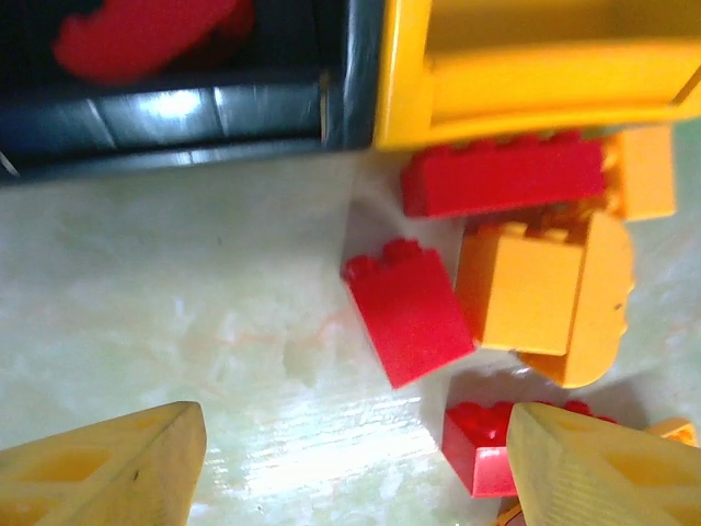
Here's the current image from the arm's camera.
Input: If the red brick seen at (137, 38) were pushed directly toward the centre of the photo, which way would it move in the image, right or left?
Output: right
Input: Suppose the black bin seen at (164, 115) gets flicked horizontally so it leaves the picture as soon as possible. Does it go left or right?
Output: left
Input: If this photo were printed on thin paper and viewed from the printed side, on which side would the red brick seen at (137, 38) be: right or left?
Output: left
